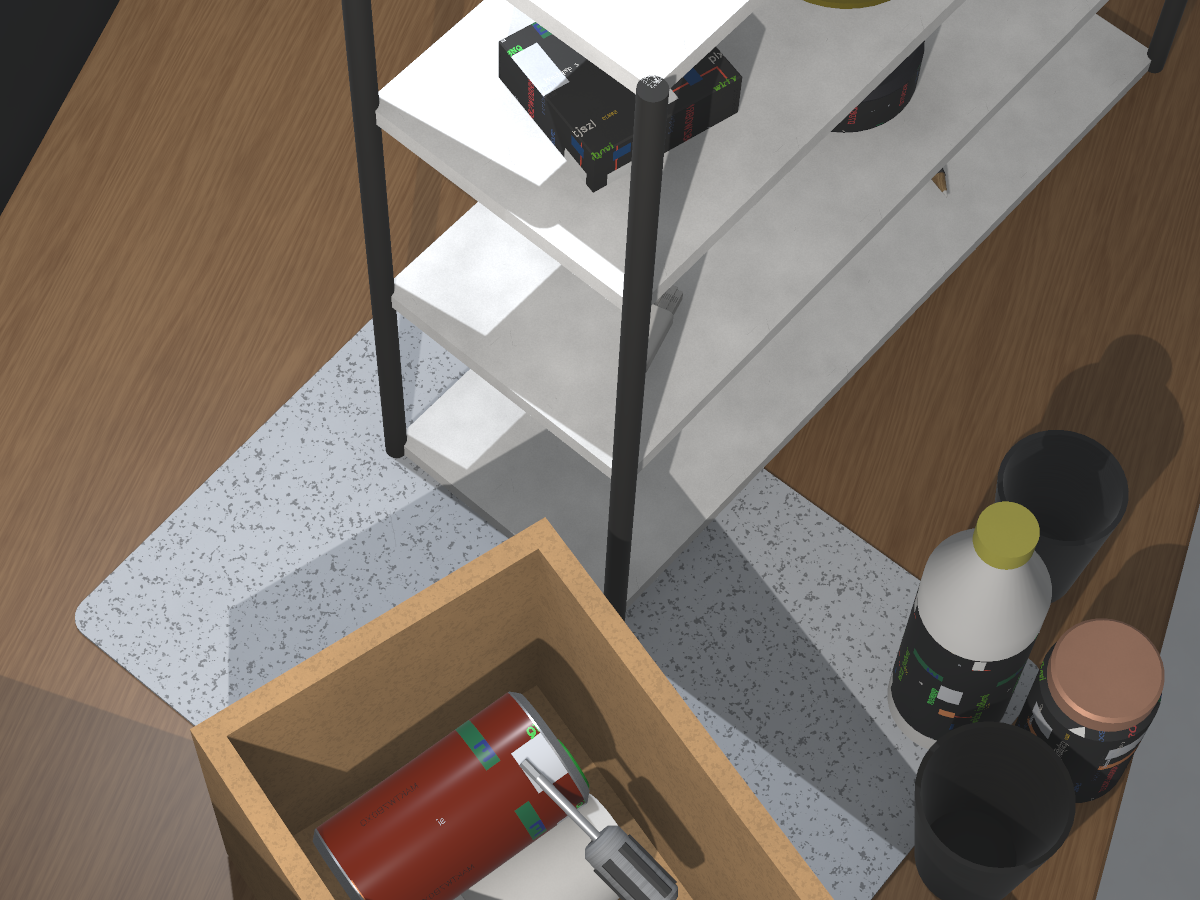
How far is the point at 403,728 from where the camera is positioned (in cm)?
132.4

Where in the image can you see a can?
[453, 809]

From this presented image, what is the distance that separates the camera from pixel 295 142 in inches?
61.68

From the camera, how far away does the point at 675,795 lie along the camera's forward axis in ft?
4.137

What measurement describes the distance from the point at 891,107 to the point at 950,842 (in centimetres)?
39.0

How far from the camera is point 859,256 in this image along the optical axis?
1.522 metres

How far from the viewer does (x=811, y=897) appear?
3.824 ft

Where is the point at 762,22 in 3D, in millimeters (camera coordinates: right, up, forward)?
(76, 200, 1202)

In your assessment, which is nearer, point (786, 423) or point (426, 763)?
point (426, 763)

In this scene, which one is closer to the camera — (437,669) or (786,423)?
(437,669)

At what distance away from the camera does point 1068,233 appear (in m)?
1.550

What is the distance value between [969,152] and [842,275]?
0.398ft

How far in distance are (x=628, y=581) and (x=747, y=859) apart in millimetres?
246

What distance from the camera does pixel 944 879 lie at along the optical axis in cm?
130.5

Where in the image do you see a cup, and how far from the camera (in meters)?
(989, 810), 1.359 meters

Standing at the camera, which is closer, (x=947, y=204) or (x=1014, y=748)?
(x=1014, y=748)

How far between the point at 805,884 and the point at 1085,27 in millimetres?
672

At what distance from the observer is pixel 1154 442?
1482 millimetres

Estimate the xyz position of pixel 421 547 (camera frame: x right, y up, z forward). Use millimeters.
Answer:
(-100, -55, 1434)
